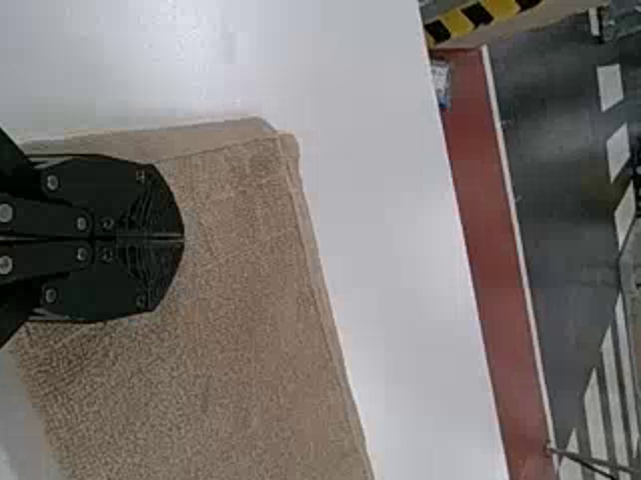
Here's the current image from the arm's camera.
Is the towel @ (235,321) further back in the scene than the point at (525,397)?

no

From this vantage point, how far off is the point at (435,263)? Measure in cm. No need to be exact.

approximately 40 centimeters

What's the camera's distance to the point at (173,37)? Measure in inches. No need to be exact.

approximately 9 inches

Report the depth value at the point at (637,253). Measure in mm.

approximately 6482 millimeters

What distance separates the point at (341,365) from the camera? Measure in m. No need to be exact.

approximately 0.30 meters

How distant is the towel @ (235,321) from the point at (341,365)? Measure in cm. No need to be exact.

approximately 10 centimeters

